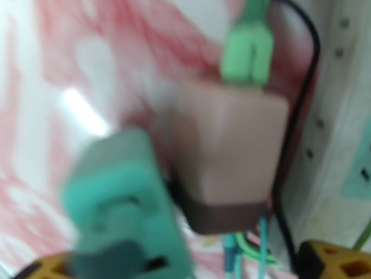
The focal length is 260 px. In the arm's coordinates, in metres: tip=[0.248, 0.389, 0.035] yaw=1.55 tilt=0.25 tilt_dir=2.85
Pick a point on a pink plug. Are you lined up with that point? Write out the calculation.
Pink plug: pixel (228, 155)
Spot straight below the gripper: (212, 215)
Offset right in the picture ≈ 0.001 m
Offset up in the picture ≈ 0.046 m
Picture right, in the arm's axes = (cos(yaw), sin(yaw)) = (cos(1.55), sin(1.55)) = (0.021, 1.000)
Picture up, in the arm's axes = (-sin(yaw), cos(yaw)) = (-1.000, 0.021)
Move = offset right · picture right + offset up · picture up = 0.001 · (0.021, 1.000) + 0.046 · (-1.000, 0.021) = (-0.046, 0.002) m
Target = tip + move = (0.248, 0.389) + (-0.046, 0.002) = (0.202, 0.391) m
Length of the move = √((-0.046)² + 0.002²) = 0.046 m
Lined up (within 0.02 m)? 0.046 ≥ 0.02, so no
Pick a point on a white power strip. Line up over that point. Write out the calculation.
White power strip: pixel (350, 110)
Spot straight below the gripper: (212, 215)
Offset right in the picture ≈ 0.047 m
Offset up in the picture ≈ 0.057 m
Picture right, in the arm's axes = (cos(yaw), sin(yaw)) = (cos(1.55), sin(1.55)) = (0.021, 1.000)
Picture up, in the arm's axes = (-sin(yaw), cos(yaw)) = (-1.000, 0.021)
Move = offset right · picture right + offset up · picture up = 0.047 · (0.021, 1.000) + 0.057 · (-1.000, 0.021) = (-0.056, 0.048) m
Target = tip + move = (0.248, 0.389) + (-0.056, 0.048) = (0.192, 0.437) m
Length of the move = √((-0.056)² + 0.048²) = 0.074 m
Lined up already (within 0.02 m)? 0.074 ≥ 0.02, so no
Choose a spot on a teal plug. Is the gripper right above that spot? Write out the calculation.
Teal plug: pixel (121, 197)
Spot straight below the gripper: (212, 215)
Offset right in the picture ≈ -0.025 m
Offset up in the picture ≈ 0.041 m
Picture right, in the arm's axes = (cos(yaw), sin(yaw)) = (cos(1.55), sin(1.55)) = (0.021, 1.000)
Picture up, in the arm's axes = (-sin(yaw), cos(yaw)) = (-1.000, 0.021)
Move = offset right · picture right + offset up · picture up = -0.025 · (0.021, 1.000) + 0.041 · (-1.000, 0.021) = (-0.042, -0.024) m
Target = tip + move = (0.248, 0.389) + (-0.042, -0.024) = (0.206, 0.365) m
Length of the move = √((-0.042)² + (-0.024)²) = 0.048 m
Lined up (within 0.02 m)? 0.048 ≥ 0.02, so no
